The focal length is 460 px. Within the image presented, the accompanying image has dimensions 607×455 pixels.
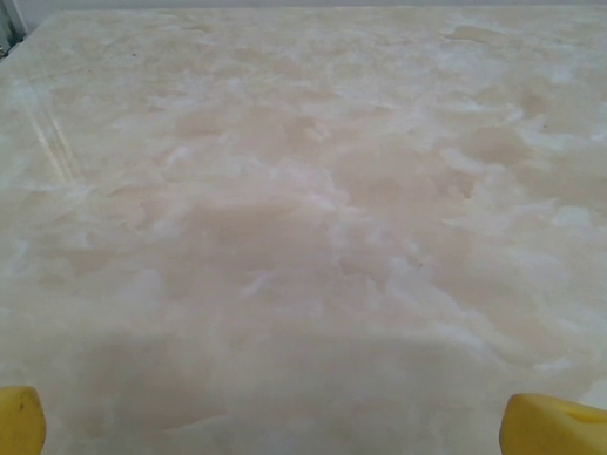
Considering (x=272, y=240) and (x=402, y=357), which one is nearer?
(x=402, y=357)

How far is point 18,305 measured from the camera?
0.189m

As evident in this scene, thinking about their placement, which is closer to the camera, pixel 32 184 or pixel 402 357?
pixel 402 357

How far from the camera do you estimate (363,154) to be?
0.262 m

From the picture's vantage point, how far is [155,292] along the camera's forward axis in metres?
0.194

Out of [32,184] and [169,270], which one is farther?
[32,184]

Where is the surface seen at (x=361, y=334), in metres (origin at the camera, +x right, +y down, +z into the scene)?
(0.022, 0.042, 0.181)

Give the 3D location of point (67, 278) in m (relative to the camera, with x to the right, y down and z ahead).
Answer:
(-0.106, 0.023, 0.199)

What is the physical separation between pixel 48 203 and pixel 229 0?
0.272m

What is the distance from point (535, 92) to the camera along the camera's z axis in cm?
30.7

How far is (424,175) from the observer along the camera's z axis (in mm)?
249

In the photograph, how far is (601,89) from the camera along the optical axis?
1.011 feet

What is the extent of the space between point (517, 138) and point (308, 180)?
0.403 feet

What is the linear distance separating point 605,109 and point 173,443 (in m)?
0.302

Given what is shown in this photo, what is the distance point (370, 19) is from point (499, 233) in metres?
0.245

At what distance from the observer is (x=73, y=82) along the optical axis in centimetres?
32.4

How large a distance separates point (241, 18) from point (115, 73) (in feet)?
0.405

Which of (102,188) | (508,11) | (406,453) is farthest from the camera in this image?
(508,11)

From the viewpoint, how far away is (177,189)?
241 mm

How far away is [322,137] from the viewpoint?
0.894 feet

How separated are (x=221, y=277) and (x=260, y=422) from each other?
6.7cm

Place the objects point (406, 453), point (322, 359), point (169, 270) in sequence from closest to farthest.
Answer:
point (406, 453) < point (322, 359) < point (169, 270)

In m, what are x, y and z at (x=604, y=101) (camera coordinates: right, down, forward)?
(0.183, -0.077, 0.298)
